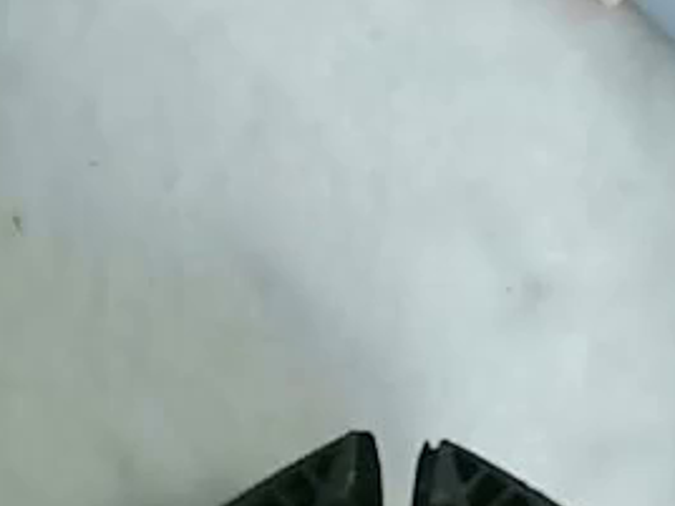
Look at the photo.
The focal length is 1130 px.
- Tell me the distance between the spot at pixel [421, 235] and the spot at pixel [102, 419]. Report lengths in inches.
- approx. 1.8 inches
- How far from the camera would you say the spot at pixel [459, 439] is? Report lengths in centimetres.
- approx. 14.1 centimetres
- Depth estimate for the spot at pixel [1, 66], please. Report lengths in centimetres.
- approx. 14.9 centimetres
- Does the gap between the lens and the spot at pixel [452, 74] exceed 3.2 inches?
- yes
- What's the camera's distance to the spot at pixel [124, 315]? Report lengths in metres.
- approx. 0.144 metres
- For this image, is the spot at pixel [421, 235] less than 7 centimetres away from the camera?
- no
